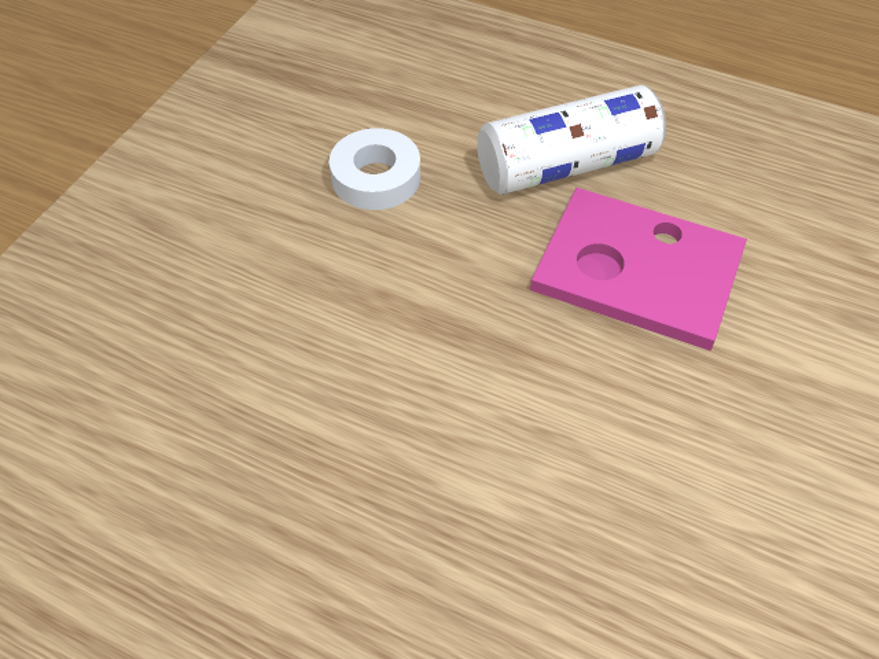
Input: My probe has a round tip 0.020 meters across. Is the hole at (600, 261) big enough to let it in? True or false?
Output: True.
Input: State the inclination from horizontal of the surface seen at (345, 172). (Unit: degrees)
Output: Around 0°.
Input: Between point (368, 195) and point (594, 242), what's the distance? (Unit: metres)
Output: Around 0.166 meters.
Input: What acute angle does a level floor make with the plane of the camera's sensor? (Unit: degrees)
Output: Around 36°.
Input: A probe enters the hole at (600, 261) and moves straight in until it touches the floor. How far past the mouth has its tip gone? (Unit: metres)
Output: Around 0.010 meters.
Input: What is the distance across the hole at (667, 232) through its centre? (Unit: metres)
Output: Around 0.020 meters.
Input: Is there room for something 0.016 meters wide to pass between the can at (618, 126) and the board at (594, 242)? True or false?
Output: False.
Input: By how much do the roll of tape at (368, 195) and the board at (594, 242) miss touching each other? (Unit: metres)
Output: Around 0.112 meters.
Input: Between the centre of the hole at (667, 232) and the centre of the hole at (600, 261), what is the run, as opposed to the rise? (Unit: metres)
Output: Around 0.057 meters.
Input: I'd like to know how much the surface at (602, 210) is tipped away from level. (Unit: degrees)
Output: Around 0°.
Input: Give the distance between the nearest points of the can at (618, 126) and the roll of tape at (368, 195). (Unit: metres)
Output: Around 0.044 meters.
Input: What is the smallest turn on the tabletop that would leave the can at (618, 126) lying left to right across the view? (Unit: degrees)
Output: Around 20°.
